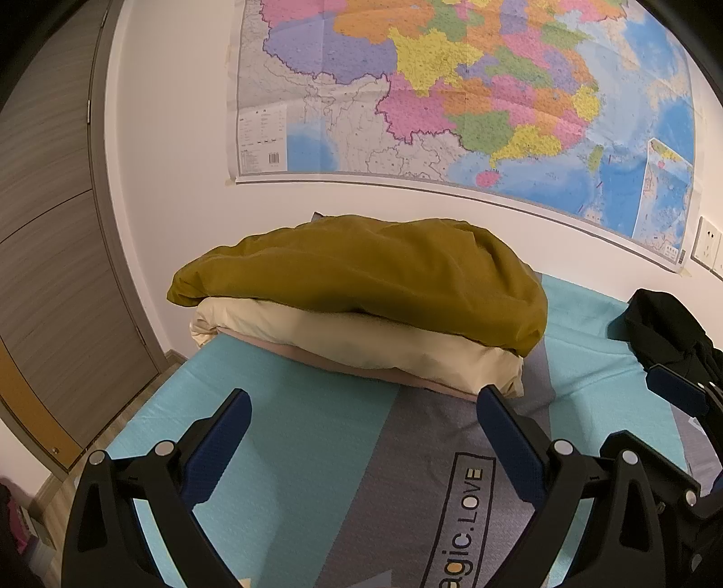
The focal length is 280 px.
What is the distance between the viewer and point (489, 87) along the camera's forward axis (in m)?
0.282

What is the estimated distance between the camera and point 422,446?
0.651ft

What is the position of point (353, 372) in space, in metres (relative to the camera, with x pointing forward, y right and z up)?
(0.257, -0.009, -0.062)

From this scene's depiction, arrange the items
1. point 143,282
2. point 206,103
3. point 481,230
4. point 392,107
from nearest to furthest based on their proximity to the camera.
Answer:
point 481,230 < point 392,107 < point 206,103 < point 143,282

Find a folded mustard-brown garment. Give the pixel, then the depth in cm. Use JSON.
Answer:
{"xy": [361, 275], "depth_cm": 23.1}

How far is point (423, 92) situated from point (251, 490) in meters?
0.519

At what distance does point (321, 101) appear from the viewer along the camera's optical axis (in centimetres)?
38.6

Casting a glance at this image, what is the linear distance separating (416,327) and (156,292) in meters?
1.182

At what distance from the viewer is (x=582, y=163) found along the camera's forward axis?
0.280 m

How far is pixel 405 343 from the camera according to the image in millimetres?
221

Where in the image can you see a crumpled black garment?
[669, 325]

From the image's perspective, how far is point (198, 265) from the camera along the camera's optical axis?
0.992 ft

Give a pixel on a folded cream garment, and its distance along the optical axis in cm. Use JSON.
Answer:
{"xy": [361, 338], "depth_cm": 22.8}

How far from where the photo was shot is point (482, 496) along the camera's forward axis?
15.3 centimetres

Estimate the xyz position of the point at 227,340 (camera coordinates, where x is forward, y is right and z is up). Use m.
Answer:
(0.295, -0.157, -0.040)

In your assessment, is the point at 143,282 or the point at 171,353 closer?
the point at 143,282

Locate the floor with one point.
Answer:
[123, 424]

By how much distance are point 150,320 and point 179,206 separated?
2.204 ft

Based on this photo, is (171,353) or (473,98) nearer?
(473,98)

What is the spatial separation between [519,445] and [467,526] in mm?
132

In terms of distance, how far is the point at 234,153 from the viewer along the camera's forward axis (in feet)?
1.642

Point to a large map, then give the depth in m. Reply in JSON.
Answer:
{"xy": [452, 90], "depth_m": 0.306}
